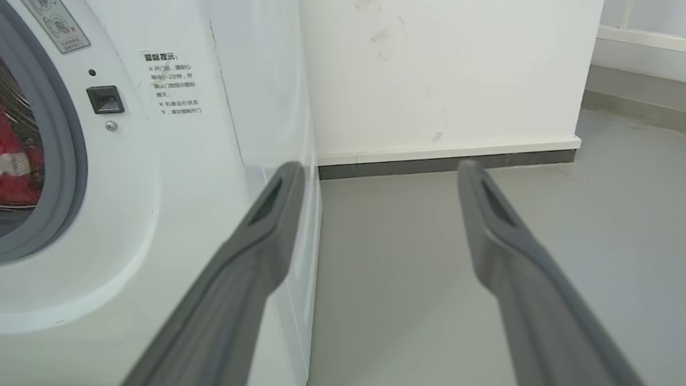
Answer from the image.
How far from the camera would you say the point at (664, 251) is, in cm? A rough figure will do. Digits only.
73
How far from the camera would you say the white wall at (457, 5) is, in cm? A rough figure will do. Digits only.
80
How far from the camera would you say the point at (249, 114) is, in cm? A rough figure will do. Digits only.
36
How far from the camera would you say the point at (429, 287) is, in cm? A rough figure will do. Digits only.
74
